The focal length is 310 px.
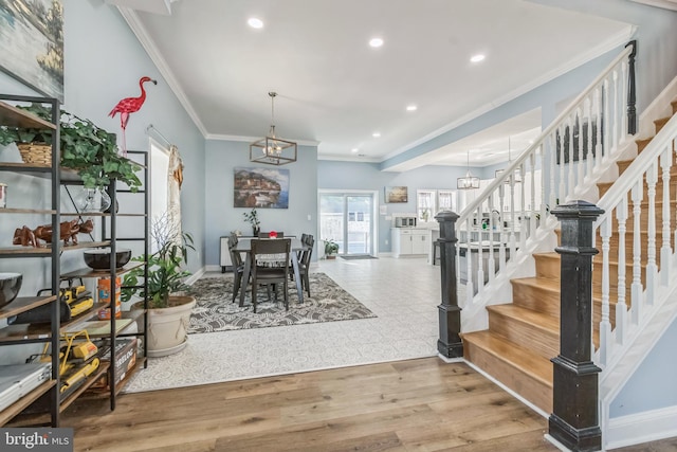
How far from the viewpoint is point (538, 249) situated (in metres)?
2.57

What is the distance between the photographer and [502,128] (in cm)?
482

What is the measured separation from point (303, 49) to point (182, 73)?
1560mm

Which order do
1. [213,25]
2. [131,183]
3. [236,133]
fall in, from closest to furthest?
[131,183]
[213,25]
[236,133]

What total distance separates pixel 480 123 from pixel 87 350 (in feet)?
17.6

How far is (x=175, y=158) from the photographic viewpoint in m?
3.79

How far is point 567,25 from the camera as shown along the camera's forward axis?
2811 millimetres

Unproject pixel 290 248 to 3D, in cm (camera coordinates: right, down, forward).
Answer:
(-57, 26, 367)

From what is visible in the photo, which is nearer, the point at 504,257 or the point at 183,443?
the point at 183,443

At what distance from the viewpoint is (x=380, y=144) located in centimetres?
720

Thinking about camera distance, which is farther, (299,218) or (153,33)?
(299,218)

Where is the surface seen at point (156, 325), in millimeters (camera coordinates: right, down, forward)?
(-1378, 751, 2340)

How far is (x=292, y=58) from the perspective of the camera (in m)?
3.31

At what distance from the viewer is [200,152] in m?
5.82

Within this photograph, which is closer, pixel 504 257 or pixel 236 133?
pixel 504 257

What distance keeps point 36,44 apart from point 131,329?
1.84m

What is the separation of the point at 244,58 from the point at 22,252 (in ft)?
9.49

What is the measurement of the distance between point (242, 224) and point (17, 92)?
16.9 ft

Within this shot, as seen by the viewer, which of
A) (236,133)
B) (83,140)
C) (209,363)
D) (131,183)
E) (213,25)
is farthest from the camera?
(236,133)

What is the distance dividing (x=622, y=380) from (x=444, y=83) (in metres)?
3.54

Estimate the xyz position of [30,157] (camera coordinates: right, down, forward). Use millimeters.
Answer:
(-1230, -274, 1235)

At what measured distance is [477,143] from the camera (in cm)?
580

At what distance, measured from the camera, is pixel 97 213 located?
5.14 feet
